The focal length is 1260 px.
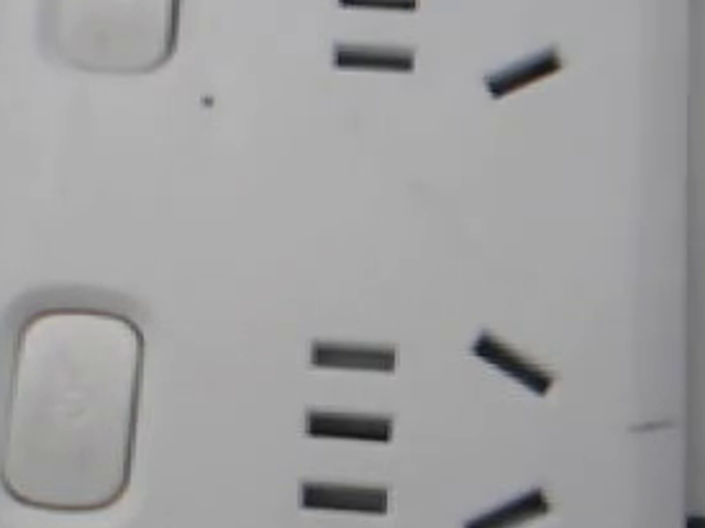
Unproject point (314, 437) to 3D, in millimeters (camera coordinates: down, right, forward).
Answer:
(16, -3, 113)

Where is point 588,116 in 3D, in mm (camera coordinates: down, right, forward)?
(-14, 23, 124)

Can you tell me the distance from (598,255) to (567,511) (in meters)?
0.02

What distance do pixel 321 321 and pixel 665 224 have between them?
1.36 inches

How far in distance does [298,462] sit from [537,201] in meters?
0.03

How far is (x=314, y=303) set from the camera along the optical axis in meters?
0.12

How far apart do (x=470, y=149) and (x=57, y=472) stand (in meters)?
0.05

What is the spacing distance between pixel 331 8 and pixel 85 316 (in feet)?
0.13

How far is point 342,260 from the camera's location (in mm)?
117

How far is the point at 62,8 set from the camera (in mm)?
124

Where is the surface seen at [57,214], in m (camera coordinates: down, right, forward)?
(-0.005, -0.028, 0.117)

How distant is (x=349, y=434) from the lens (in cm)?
11.3

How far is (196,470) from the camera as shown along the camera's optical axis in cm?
11.0

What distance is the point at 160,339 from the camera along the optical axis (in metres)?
0.11

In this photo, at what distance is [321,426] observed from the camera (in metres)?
0.11

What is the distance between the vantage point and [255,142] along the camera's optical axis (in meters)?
0.12

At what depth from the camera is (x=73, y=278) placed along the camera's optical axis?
4.53 inches

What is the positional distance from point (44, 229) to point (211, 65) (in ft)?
0.07
